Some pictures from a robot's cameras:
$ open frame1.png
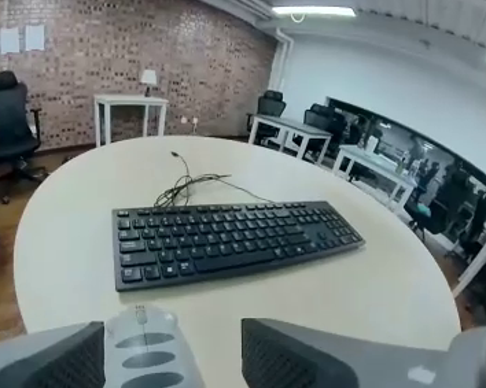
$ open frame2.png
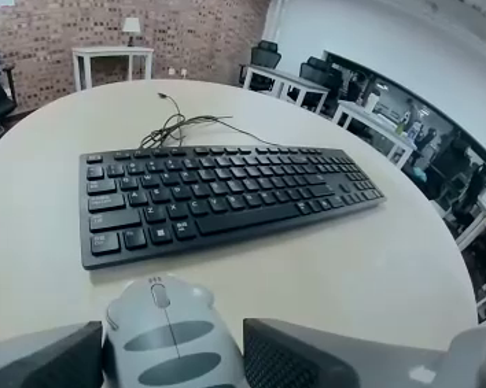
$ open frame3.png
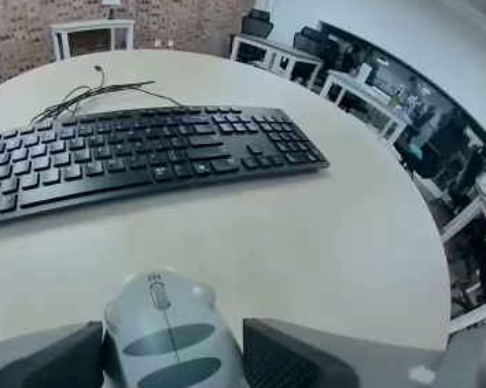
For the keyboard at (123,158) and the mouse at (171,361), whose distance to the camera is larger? keyboard
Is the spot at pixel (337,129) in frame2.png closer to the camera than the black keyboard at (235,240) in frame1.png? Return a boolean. false
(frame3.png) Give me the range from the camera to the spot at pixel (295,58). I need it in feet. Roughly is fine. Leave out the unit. 7
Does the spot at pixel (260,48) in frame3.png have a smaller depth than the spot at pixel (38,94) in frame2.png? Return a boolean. false
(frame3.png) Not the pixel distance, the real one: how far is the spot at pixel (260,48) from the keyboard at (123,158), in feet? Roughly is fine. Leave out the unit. 13
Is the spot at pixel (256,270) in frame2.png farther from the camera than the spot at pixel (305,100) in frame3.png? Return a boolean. false
